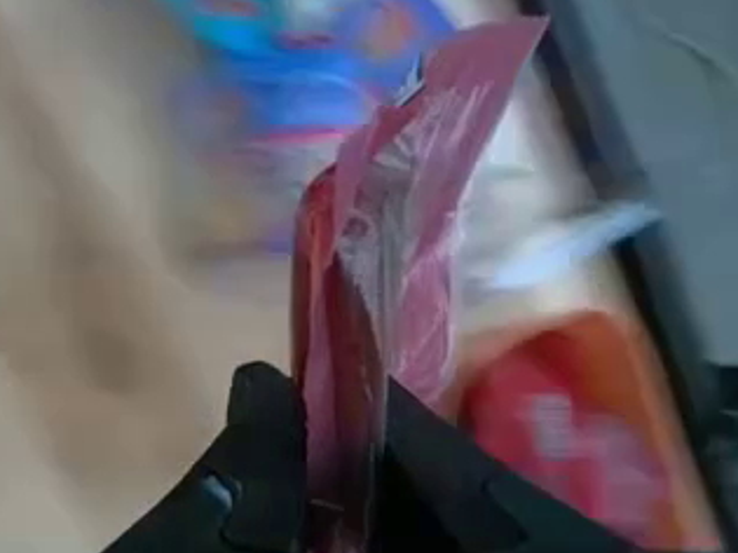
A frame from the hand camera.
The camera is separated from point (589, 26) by 37.0cm.
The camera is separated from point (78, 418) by 24.3cm.
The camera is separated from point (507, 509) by 6.8cm.
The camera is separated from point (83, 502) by 24.1cm.
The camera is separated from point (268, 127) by 26.3cm.
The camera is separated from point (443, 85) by 9.2cm.
